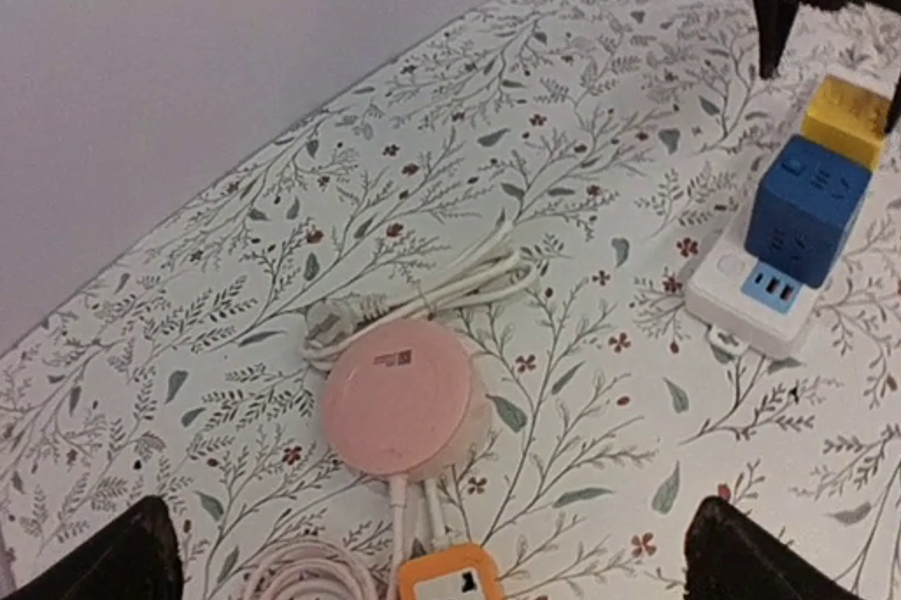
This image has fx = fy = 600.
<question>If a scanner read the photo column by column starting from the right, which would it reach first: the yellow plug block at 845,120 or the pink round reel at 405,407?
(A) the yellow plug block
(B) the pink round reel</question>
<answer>A</answer>
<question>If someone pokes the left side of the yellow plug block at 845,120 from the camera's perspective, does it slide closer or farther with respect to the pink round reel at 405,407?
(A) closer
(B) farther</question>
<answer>B</answer>
